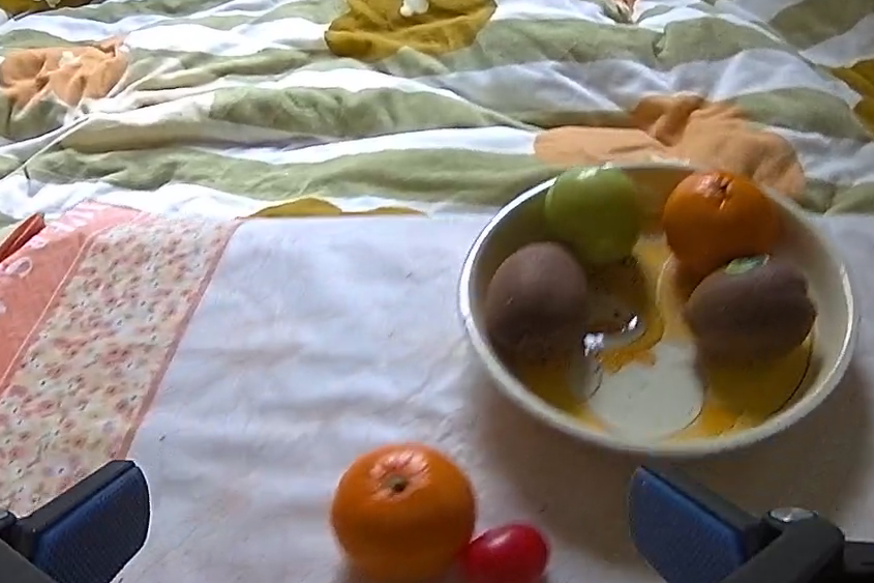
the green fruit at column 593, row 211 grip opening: 4.9 centimeters
